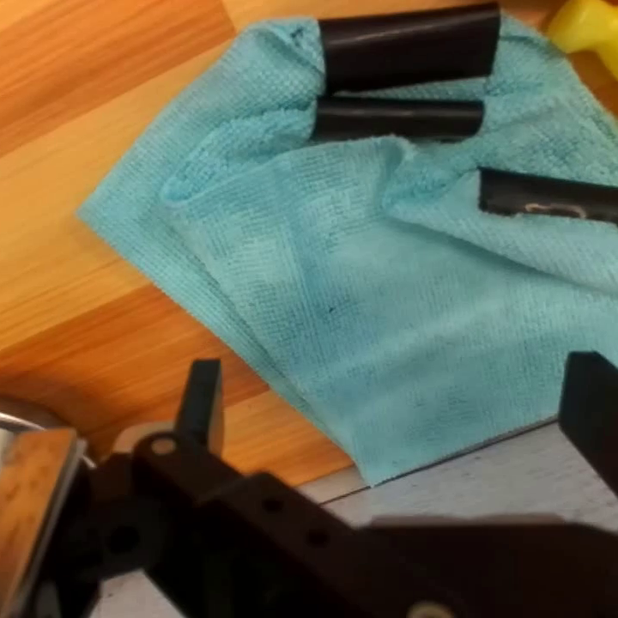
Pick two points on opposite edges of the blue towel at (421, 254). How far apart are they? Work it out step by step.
Physical size ≈ 13.6 cm
Opposite edges: (288, 400), (580, 83)
Size in pixels = √((580 − 288)² + (400 − 83)²) = 431 px
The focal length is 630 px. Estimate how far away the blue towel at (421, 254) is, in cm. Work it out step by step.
Distance from the camera = focal length × physical size / size in pixels = 630 × 13.6 / 431 = 19.9 cm
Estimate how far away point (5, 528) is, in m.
0.092
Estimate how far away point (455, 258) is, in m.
0.199
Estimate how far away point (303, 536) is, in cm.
8.4
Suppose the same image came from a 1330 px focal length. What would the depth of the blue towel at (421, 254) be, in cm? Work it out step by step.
Distance from the camera = focal length × physical size / size in pixels = 1330 × 13.6 / 431 = 42.0 cm
